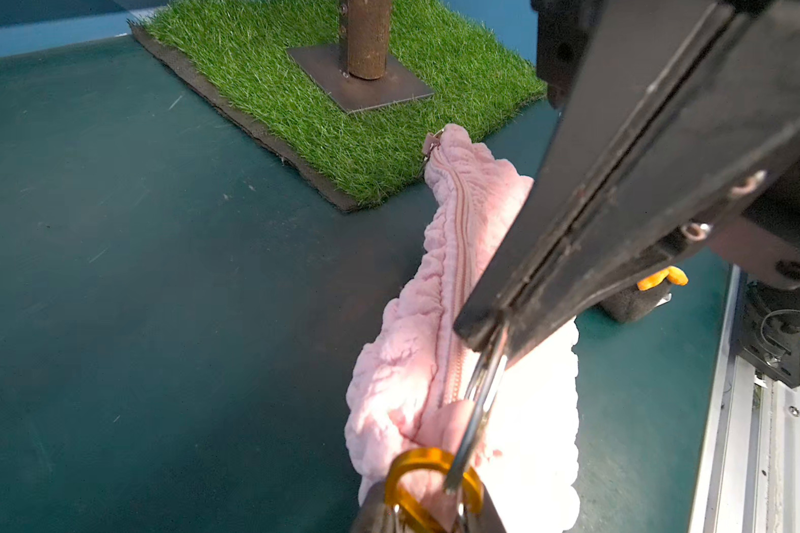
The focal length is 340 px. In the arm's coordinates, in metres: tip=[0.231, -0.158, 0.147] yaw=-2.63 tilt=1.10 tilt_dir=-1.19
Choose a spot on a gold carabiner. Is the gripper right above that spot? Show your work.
Gold carabiner: at (431, 459)
Where the gripper would land: (434, 482)
Gap right in the image ≈ -0.004 m
Gap up in the image ≈ 0.002 m
Image right, in the arm's axes = (cos(yaw), sin(yaw)) = (cos(-2.63), sin(-2.63)) = (-0.872, -0.490)
Image up, in the arm's axes = (-sin(yaw), cos(yaw)) = (0.490, -0.872)
Move = gap right × image right + gap up × image up = -0.004 × (-0.872, -0.490) + 0.002 × (0.490, -0.872) = (0.004, 0.000) m
New position = tip + move = (0.231, -0.158) + (0.004, 0.000) = (0.235, -0.158) m
Length of the move = √(0.004² + 0.000²) = 0.004 m
Lined up (within 0.02 m)? 0.004 < 0.02, so yes
